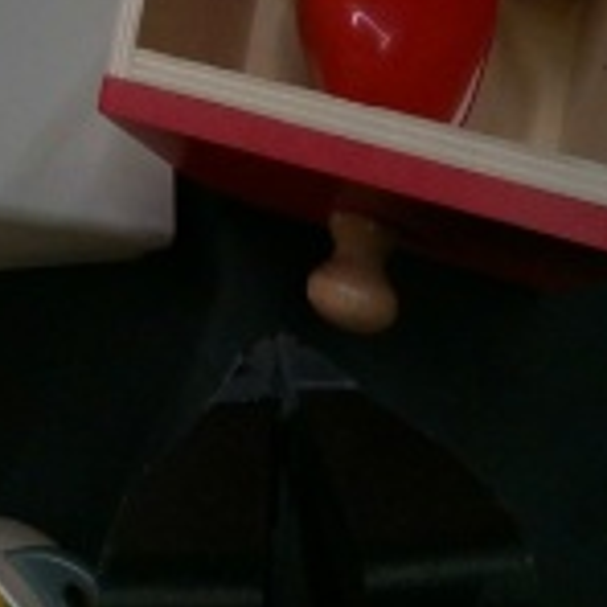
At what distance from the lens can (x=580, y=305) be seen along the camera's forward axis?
0.211 m

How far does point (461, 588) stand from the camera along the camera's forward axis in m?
0.073

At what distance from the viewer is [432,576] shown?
7.3 centimetres

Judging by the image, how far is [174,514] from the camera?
0.265 ft

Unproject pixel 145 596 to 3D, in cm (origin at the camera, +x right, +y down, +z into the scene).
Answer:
(-1.8, 2.5, 7.1)

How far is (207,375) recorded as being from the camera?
225 millimetres

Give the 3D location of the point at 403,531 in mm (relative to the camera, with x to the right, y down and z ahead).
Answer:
(12, 20, 78)

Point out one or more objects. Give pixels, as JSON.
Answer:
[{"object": "small wooden knob", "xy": [350, 289]}, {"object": "drawer", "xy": [375, 166]}]

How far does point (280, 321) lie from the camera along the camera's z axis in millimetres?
222

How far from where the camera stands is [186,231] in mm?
229

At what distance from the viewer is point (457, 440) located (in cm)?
21.3
